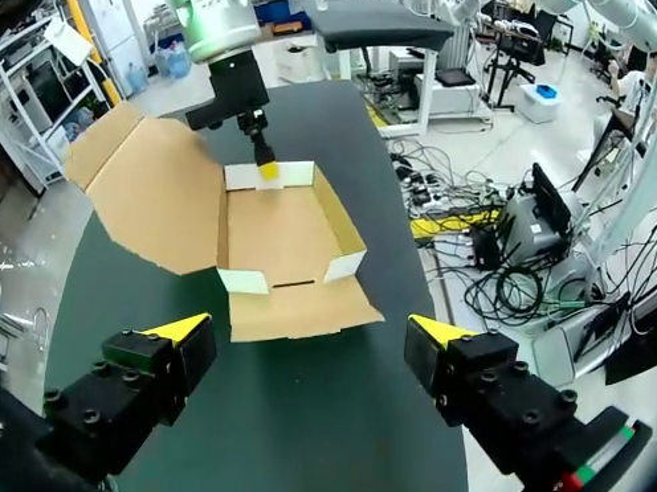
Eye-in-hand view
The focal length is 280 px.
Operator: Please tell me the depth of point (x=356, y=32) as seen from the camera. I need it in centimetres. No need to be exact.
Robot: 101 cm
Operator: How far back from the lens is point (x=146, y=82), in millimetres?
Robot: 2871 mm
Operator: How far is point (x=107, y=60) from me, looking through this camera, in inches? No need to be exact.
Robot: 25 in
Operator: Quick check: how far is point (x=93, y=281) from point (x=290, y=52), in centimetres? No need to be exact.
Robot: 224 cm
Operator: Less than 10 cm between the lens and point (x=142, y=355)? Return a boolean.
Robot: true
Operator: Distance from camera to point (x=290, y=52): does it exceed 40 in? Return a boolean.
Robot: true
